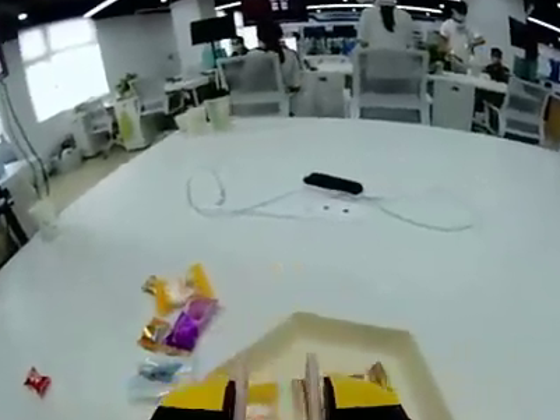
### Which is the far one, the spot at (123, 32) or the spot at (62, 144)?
The spot at (123, 32)

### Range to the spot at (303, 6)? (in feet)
~7.6 feet

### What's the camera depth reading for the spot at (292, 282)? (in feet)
~1.2 feet

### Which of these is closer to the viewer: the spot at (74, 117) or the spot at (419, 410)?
The spot at (419, 410)

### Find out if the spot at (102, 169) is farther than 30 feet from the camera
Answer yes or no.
No

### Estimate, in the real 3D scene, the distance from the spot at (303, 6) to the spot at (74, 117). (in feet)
~11.8 feet

